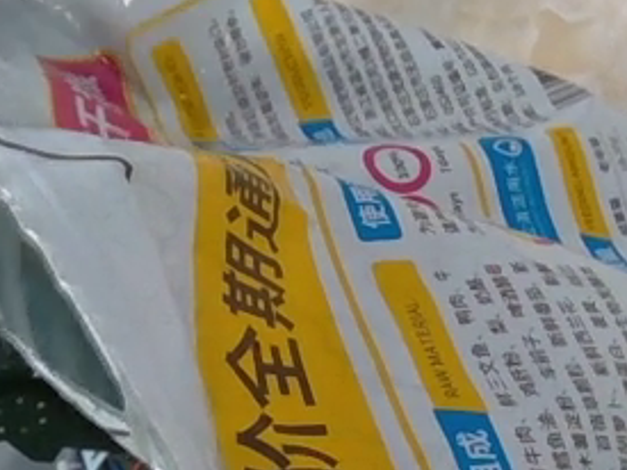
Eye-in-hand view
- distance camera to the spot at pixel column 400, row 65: 29.2 cm.
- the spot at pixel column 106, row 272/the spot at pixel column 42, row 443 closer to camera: The spot at pixel column 106, row 272.
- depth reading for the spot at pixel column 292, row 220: 20.3 cm.
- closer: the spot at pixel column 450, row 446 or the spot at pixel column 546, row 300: The spot at pixel column 450, row 446.
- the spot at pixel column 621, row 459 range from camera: 20.5 cm.
